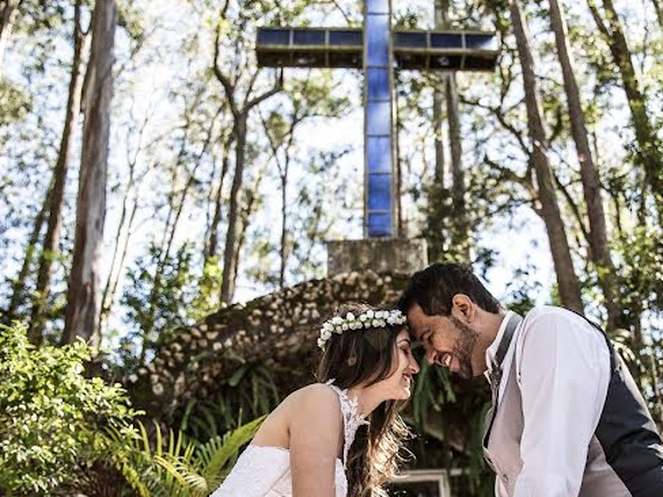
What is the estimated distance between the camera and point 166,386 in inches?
341

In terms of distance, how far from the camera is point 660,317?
27.8 feet

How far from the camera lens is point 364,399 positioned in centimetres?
312

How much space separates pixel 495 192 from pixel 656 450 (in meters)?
15.1

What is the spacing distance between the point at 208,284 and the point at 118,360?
424 cm

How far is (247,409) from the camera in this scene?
28.7 ft

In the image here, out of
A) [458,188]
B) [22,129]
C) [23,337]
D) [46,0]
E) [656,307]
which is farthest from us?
[22,129]

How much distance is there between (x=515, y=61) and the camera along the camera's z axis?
19.0 meters

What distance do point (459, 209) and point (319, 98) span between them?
8618 millimetres

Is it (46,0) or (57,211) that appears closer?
(57,211)

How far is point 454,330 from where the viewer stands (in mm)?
3140

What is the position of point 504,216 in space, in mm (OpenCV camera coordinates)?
(3240, -602, 18258)

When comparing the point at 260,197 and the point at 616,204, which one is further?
the point at 260,197

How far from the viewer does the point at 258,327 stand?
8816 mm

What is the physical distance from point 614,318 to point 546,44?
11.6 meters

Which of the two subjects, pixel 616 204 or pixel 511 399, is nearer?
pixel 511 399

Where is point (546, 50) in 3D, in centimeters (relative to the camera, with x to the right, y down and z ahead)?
(425, -391, 1930)

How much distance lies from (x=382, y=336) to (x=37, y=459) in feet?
10.5

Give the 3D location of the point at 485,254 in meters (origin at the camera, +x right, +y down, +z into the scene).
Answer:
(2.49, 0.10, 15.78)

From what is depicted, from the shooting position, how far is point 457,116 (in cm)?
1898

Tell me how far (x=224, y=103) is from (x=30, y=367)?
791 inches

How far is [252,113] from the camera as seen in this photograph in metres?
25.3

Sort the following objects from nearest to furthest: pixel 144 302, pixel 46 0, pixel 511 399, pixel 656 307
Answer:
pixel 511 399 → pixel 656 307 → pixel 144 302 → pixel 46 0
